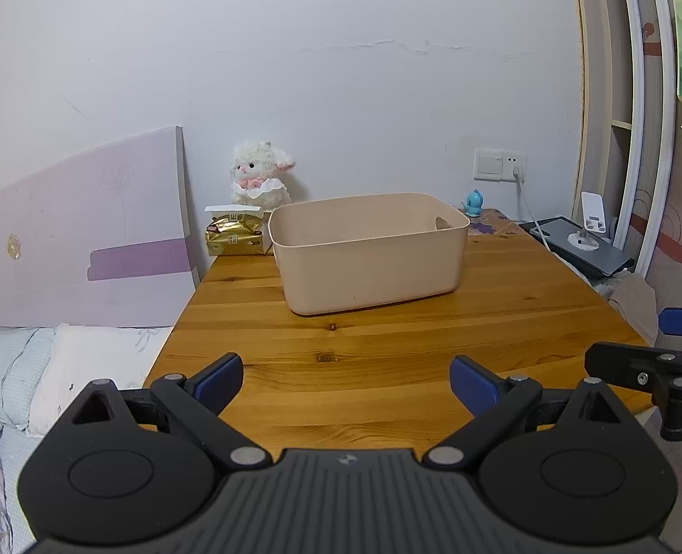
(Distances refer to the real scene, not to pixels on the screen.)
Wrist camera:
Q1. how far away is point <447, 325> from point <413, 7>
A rough figure will do.
A1. 78 cm

Q2. Point <413, 7> closer than 100 cm to the lens?
A2. Yep

Q3. Say the depth of point <447, 325>. A rough figure will do.
A3. 46 cm

Q4. Need depth of point <256, 75> from the camera. A rough figure will do.
A4. 72 cm

Q5. When you look at this picture and think about how far things are from the camera, which would you say is nearer, point <266, 549> or point <626, 371>?
A5. Point <266, 549>

Q6. What's the range from the camera to point <528, 39>? A rough figure will do.
A6. 67 cm

